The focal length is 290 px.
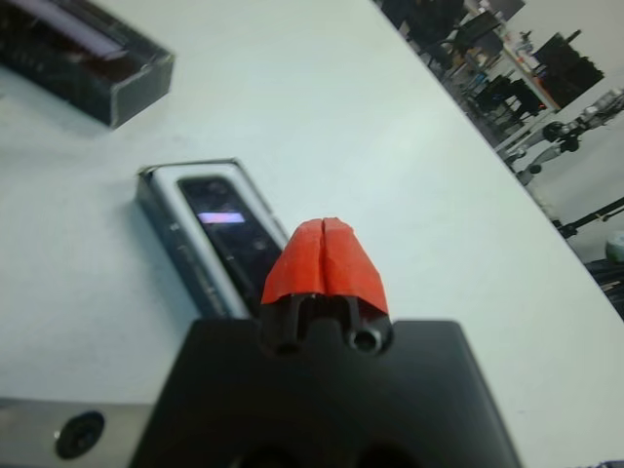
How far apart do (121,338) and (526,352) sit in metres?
0.30

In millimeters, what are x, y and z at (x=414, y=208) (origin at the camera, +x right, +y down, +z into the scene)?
(89, -42, 275)

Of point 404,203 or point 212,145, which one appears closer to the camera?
point 212,145

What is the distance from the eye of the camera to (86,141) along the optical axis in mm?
138

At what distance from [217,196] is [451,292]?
0.644 feet

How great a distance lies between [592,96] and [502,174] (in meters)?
3.43

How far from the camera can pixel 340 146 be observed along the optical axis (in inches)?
10.19

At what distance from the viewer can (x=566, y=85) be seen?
2842 millimetres

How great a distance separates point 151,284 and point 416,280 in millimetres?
176

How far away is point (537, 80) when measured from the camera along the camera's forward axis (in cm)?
297.0

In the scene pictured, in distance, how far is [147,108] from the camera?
0.550 ft

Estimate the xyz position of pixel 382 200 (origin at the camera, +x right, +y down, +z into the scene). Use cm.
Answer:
(5.3, -4.5, 25.2)

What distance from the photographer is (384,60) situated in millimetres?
449

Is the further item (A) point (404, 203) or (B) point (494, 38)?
(B) point (494, 38)

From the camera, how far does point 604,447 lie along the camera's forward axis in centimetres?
25.3

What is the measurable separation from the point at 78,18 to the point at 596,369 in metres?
0.53

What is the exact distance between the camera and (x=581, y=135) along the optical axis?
105.78 inches

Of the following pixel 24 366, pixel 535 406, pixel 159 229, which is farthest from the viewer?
pixel 535 406

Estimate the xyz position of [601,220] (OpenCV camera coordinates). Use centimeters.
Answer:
(261.3, -29.3, 266.7)

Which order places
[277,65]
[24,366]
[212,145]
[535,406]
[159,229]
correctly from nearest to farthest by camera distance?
[24,366]
[159,229]
[212,145]
[535,406]
[277,65]

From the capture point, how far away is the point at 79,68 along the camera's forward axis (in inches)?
5.03

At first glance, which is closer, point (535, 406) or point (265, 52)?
point (535, 406)

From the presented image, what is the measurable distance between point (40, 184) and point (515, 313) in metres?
0.36
